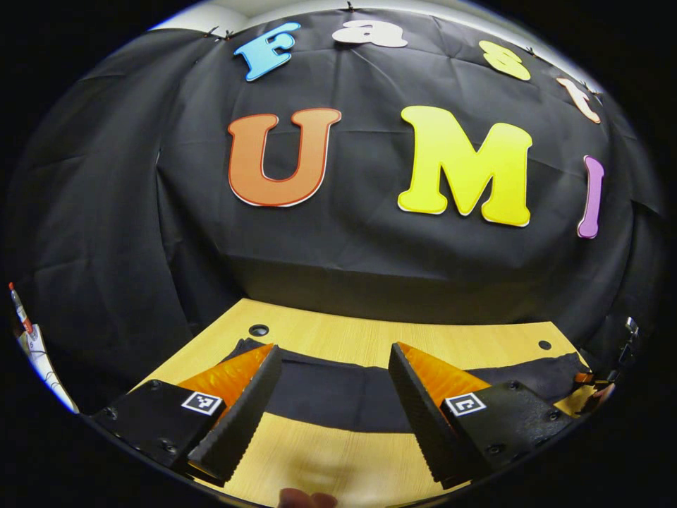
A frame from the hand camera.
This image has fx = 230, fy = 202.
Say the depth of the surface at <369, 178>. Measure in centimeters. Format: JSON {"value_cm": 47.2}
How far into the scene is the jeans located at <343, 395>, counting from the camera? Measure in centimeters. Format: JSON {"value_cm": 33.4}
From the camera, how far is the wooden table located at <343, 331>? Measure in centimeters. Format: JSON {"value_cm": 55.8}
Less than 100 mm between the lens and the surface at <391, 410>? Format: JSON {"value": false}
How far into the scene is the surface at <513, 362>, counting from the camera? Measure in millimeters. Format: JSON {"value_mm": 375}
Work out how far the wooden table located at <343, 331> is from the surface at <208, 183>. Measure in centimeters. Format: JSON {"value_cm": 59.5}
